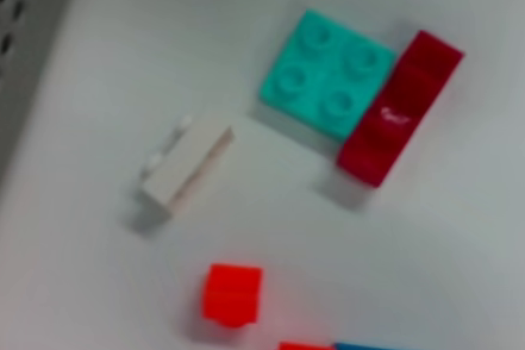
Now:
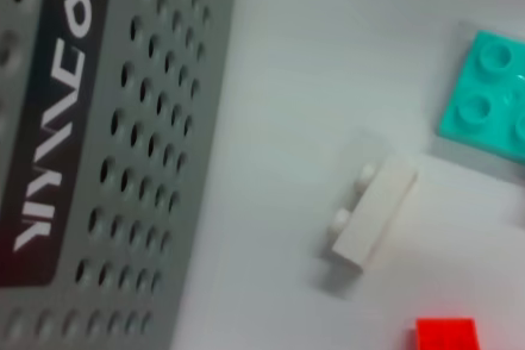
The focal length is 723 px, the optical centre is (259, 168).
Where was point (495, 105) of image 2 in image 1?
[311, 79]
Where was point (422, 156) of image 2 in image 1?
[243, 118]
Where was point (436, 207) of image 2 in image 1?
[247, 166]
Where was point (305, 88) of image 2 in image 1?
[145, 40]
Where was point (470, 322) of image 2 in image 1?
[259, 271]
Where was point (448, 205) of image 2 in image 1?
[258, 165]
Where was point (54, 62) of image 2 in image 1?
out of view
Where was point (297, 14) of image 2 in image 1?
out of view
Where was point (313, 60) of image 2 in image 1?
[157, 14]
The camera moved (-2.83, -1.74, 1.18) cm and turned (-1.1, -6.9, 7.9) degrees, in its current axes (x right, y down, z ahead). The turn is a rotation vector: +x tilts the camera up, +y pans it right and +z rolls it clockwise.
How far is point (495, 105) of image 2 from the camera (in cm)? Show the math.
Same point in image 1: (311, 79)
Lens distortion: small
Without the rotation = (311, 79) rotated by (1.1, 6.9, -7.9) degrees = (386, 51)
Parallax in x = 386 - 495 = -109 px
Pixels from centre = 386 - 259 = 127 px
Depth = (focal length * move right - pixels from centre * move ahead) / parallax = (723 * (-2.83) - 127 * 1.18) / (-109) = (-2046.09 - 149.86) / (-109) = -2195.95 / (-109) = 20.1 cm
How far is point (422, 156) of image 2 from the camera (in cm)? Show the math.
Same point in image 1: (243, 118)
Lens distortion: small
Without the rotation = (243, 118) rotated by (1.1, 6.9, -7.9) degrees = (322, 101)
Parallax in x = 322 - 422 = -100 px
Pixels from centre = 322 - 259 = 63 px
Depth = (focal length * move right - pixels from centre * move ahead) / parallax = (723 * (-2.83) - 63 * 1.18) / (-100) = (-2046.09 - 74.34) / (-100) = -2120.43 / (-100) = 21.2 cm
